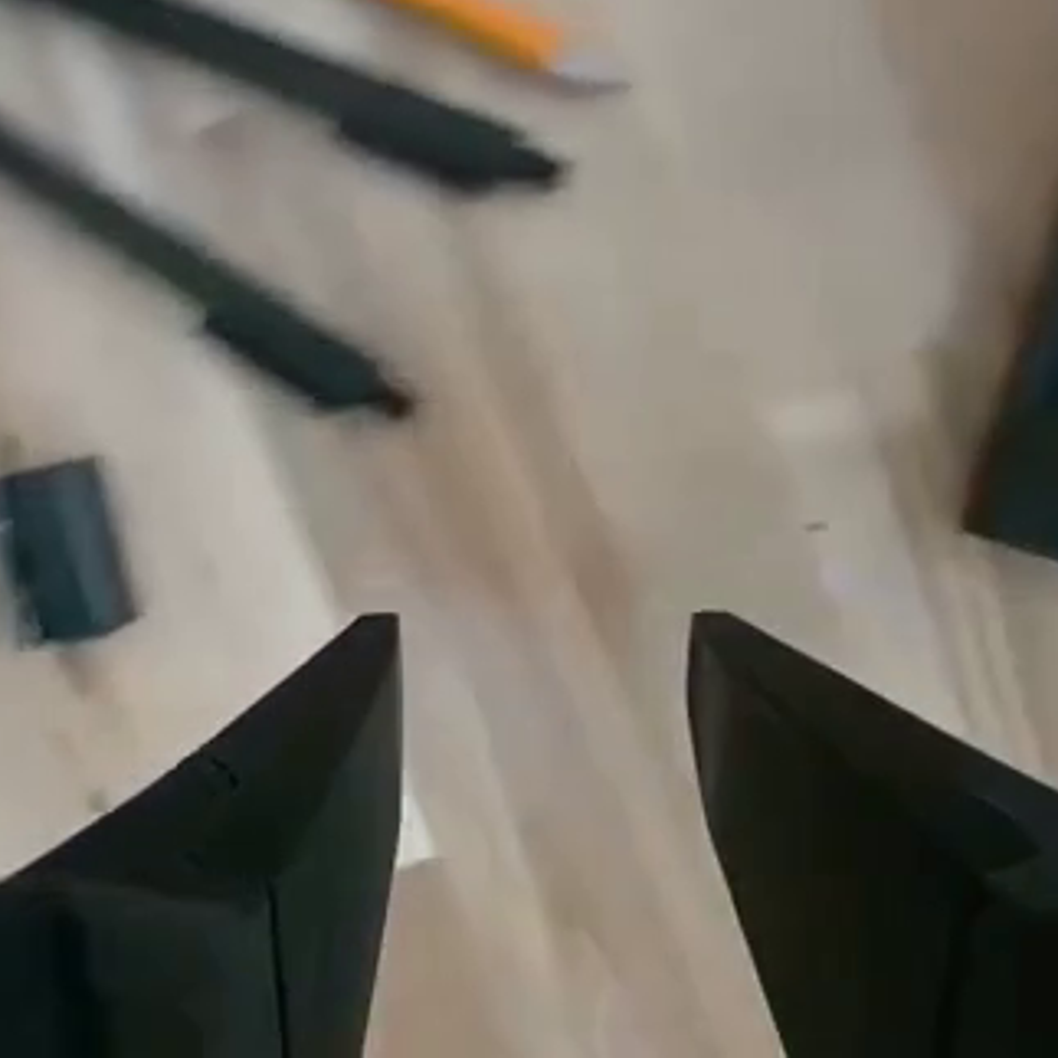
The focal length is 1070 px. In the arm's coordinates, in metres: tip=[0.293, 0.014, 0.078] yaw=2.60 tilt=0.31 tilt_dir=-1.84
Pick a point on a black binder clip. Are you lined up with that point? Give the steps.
Black binder clip: at (50, 529)
Spot straight below the gripper: (558, 550)
Error right in the picture: about -0.092 m
Error up in the picture: about 0.003 m
Picture right, in the arm's axes = (cos(yaw), sin(yaw)) = (cos(2.60), sin(2.60)) = (-0.857, 0.516)
Picture up, in the arm's axes = (-sin(yaw), cos(yaw)) = (-0.516, -0.857)
Move = error right * picture right + error up * picture up = -0.092 * (-0.857, 0.516) + 0.003 * (-0.516, -0.857) = (0.077, -0.050) m
New position = tip + move = (0.293, 0.014) + (0.077, -0.050) = (0.370, -0.036) m
Distance to move = sqrt(0.077^2 + (-0.050)^2) = 0.092 m
Lined up (within 0.02 m)? 0.092 >= 0.02, so no
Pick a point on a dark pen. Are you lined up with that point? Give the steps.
Dark pen: at (260, 325)
Spot straight below the gripper: (558, 550)
Error right in the picture: about -0.055 m
Error up in the picture: about 0.041 m
Picture right, in the arm's axes = (cos(yaw), sin(yaw)) = (cos(2.60), sin(2.60)) = (-0.857, 0.516)
Picture up, in the arm's axes = (-sin(yaw), cos(yaw)) = (-0.516, -0.857)
Move = error right * picture right + error up * picture up = -0.055 * (-0.857, 0.516) + 0.041 * (-0.516, -0.857) = (0.026, -0.064) m
New position = tip + move = (0.293, 0.014) + (0.026, -0.064) = (0.319, -0.050) m
Distance to move = sqrt(0.026^2 + (-0.064)^2) = 0.069 m
Lined up (within 0.02 m)? 0.069 >= 0.02, so no
